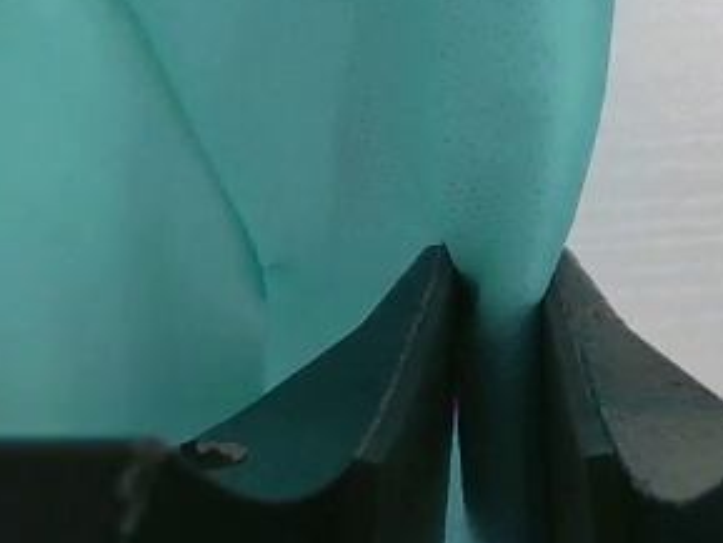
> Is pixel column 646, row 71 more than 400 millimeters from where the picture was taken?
Nope.
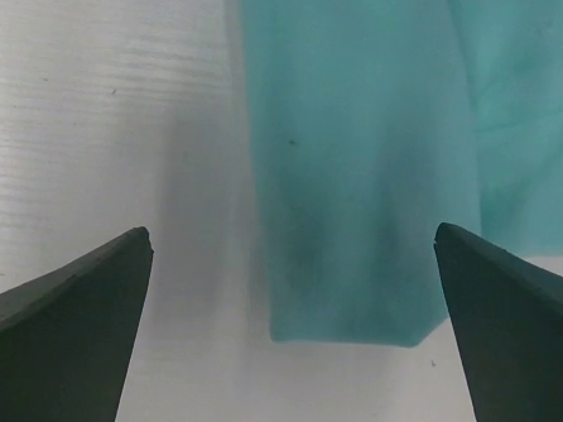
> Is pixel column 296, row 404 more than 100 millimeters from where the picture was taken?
Yep.
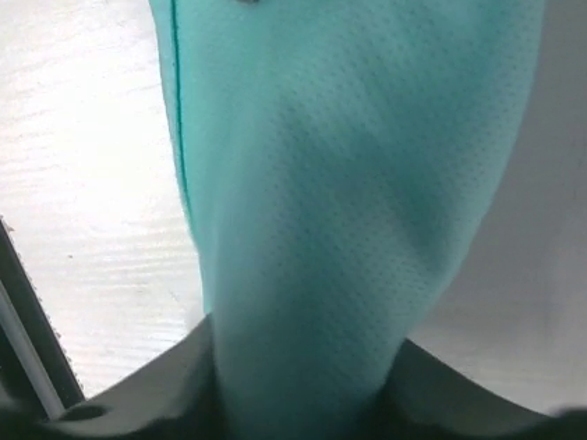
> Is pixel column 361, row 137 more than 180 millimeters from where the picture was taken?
Nope.
